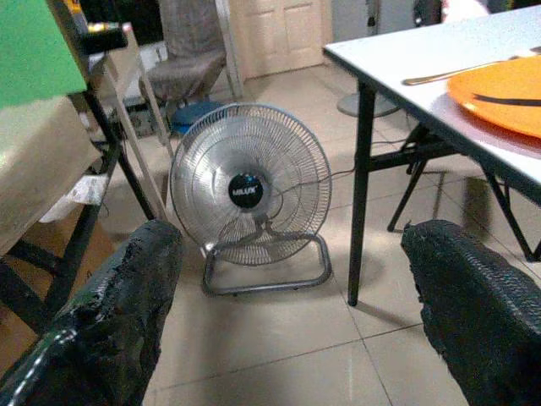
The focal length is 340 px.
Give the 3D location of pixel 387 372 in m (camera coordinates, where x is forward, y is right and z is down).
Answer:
(0.827, 0.285, 0.419)

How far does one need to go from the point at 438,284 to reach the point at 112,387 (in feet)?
0.233

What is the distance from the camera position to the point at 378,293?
0.992 m

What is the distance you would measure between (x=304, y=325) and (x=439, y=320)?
0.925 metres

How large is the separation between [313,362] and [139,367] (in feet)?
2.934

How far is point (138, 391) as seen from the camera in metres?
0.075

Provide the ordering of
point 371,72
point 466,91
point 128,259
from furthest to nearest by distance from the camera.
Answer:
1. point 371,72
2. point 466,91
3. point 128,259

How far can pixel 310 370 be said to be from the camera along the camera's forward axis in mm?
853

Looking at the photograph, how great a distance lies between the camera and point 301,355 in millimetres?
883

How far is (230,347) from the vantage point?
92.5cm

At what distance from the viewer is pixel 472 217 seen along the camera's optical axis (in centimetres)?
117.5

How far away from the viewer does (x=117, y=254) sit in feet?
0.239

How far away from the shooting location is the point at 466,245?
0.075 meters

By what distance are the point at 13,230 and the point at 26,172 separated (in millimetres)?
77

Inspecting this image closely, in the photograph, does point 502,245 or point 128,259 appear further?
point 502,245

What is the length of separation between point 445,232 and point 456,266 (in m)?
0.012

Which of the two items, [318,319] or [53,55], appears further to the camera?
[318,319]

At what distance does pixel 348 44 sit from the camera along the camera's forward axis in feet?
2.064

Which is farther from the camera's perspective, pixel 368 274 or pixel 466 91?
pixel 368 274

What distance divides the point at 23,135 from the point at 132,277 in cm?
54.0

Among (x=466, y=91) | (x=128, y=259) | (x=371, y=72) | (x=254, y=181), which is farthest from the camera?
(x=254, y=181)

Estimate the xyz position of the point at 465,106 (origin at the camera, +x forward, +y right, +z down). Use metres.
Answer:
(0.319, 0.182, -0.085)

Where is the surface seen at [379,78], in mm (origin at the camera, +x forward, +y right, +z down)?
(464, 149, -162)
